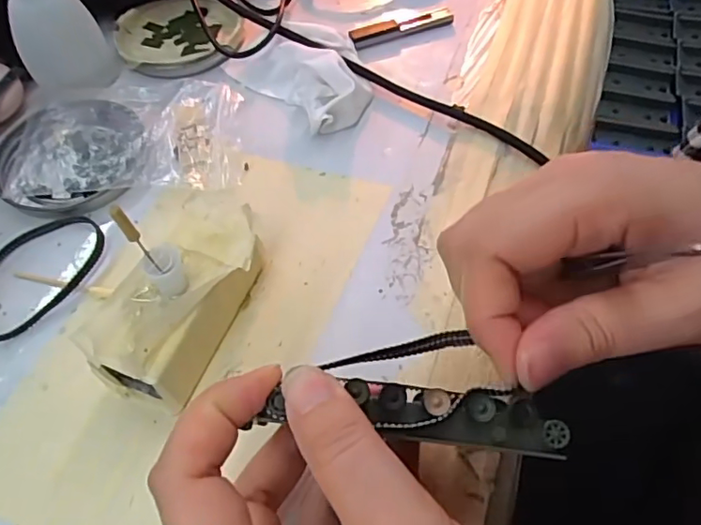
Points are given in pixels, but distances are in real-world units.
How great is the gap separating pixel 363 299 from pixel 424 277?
0.100 ft

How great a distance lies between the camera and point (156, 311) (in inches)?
8.67

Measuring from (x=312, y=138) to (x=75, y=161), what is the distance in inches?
4.95

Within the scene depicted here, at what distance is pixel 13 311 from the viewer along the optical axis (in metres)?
0.264

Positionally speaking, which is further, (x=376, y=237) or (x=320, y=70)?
(x=320, y=70)

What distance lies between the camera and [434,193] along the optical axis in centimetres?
28.8

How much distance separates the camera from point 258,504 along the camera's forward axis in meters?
0.188

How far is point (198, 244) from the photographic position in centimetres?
23.7

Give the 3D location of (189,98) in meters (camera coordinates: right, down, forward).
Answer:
(-0.090, -0.092, 0.321)

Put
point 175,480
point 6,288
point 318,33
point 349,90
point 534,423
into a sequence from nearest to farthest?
point 175,480, point 534,423, point 6,288, point 349,90, point 318,33

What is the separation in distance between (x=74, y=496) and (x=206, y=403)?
9.8 cm

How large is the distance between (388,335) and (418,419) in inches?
3.05

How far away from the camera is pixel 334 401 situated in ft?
0.519

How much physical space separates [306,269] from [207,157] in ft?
0.293

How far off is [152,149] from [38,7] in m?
0.098

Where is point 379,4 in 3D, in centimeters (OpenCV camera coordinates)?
(2.0, -17.6, 38.7)

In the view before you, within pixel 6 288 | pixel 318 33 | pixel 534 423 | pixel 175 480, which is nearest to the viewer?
pixel 175 480

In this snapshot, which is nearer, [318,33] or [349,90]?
[349,90]

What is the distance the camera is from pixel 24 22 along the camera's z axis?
305 millimetres

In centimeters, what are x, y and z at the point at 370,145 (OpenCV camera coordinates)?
(1.1, -6.4, 31.0)

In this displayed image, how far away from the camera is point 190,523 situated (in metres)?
0.143

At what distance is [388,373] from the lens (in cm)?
23.7

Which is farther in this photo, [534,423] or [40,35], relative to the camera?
[40,35]
